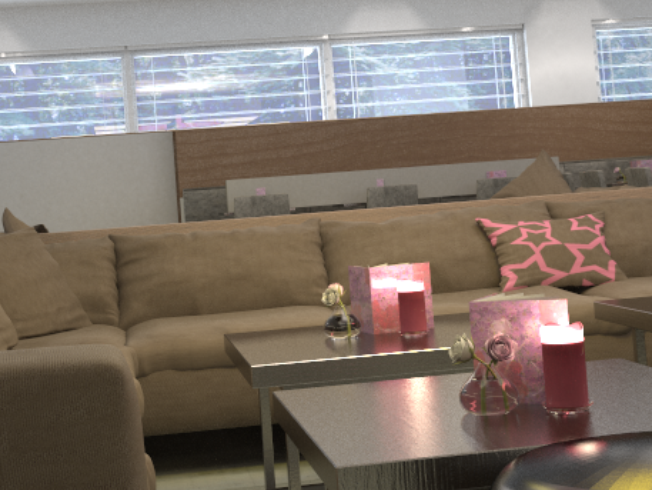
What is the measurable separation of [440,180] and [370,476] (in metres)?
2.92

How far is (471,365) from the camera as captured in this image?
2721 millimetres

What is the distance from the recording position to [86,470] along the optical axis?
3.84 feet

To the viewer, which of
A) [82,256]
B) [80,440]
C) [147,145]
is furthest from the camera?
[147,145]

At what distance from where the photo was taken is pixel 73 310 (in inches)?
151

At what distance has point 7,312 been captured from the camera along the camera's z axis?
3.61 metres

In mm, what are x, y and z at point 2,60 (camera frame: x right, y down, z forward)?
(-2748, -1556, 10537)

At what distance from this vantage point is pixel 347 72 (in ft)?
36.6

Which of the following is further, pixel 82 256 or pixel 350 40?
pixel 350 40

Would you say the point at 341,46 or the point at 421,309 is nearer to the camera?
the point at 421,309

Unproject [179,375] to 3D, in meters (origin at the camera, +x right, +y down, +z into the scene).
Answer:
(-0.41, 0.35, 3.52)

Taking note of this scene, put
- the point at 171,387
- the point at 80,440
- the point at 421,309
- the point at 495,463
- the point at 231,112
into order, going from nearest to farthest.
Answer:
the point at 80,440
the point at 495,463
the point at 421,309
the point at 171,387
the point at 231,112

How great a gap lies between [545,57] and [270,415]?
8.58 meters

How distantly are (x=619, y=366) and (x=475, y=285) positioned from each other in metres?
1.85

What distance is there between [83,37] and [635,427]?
30.8 ft

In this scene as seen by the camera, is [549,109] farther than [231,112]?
No

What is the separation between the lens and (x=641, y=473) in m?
1.38

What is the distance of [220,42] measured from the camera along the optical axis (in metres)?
10.8

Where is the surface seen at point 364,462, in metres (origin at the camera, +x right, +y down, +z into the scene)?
(0.05, 0.28, 1.66)

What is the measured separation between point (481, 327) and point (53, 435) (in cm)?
99

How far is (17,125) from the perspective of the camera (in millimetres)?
10687

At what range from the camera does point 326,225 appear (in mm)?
4229

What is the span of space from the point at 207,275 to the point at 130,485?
2823 mm
